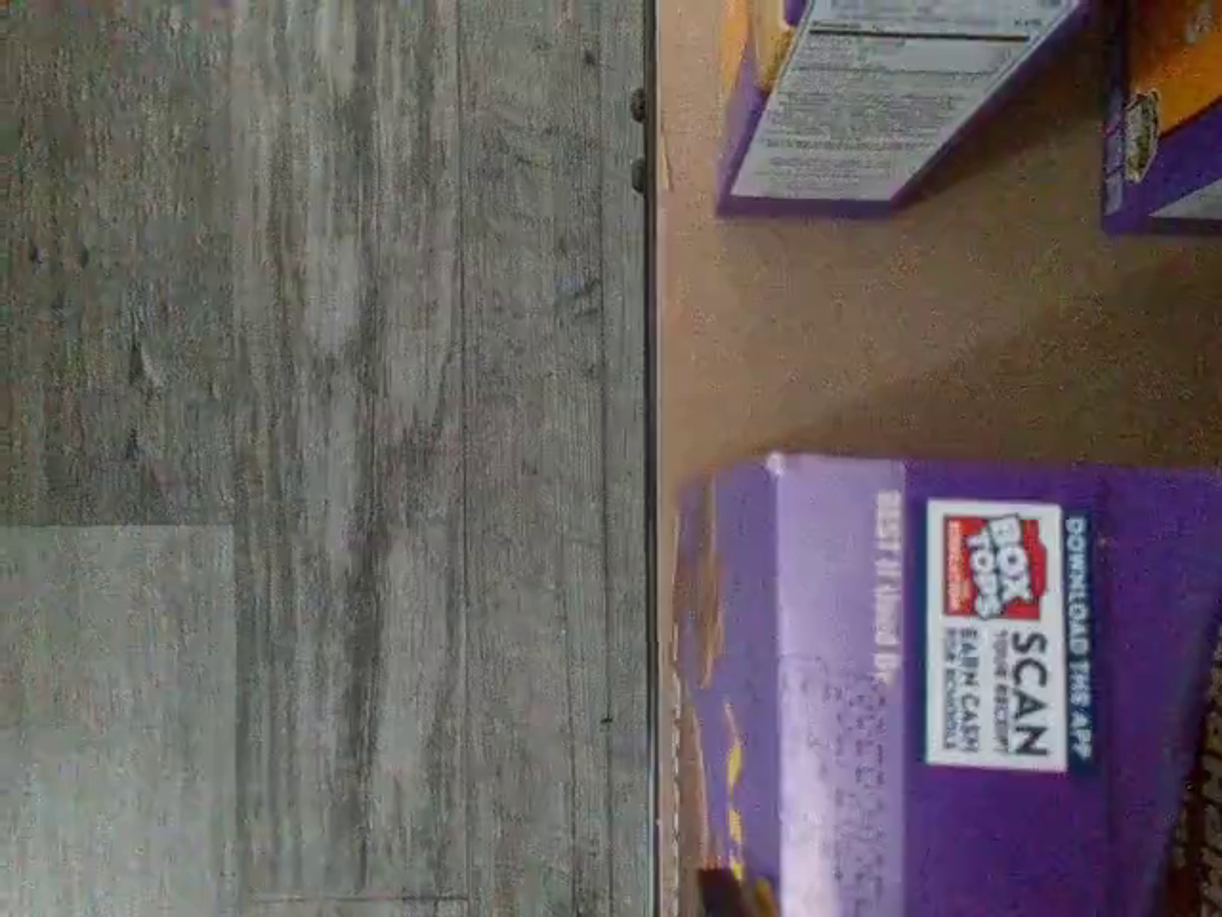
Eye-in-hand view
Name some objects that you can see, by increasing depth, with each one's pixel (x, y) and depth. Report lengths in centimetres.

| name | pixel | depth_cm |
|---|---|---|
| purple cereal box | [841, 107] | 22.7 |
| purple cereal box | [1163, 117] | 28.1 |

